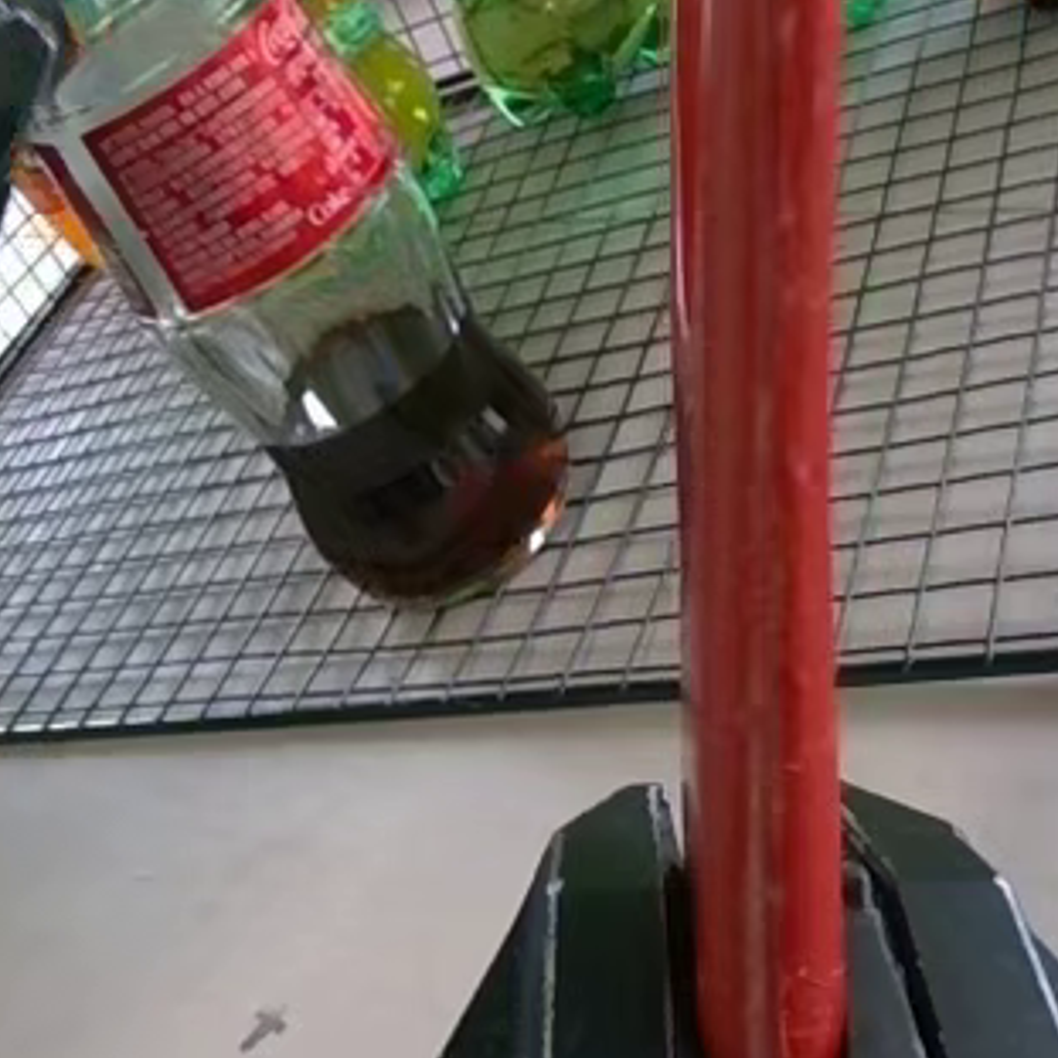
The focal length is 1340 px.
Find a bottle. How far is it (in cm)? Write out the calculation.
Pixel: (236, 175)
Edges: (152, 315), (395, 141)
Span in pixels = √((395 - 152)² + (315 - 141)²) = 299 px
Physical span ≈ 5.2 cm
Distance = focal length · physical span / span in pixels = 1340 · 5.2 / 299 = 23.3 cm
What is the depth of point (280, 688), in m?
0.285
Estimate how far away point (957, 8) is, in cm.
33.3
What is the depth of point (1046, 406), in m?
0.237
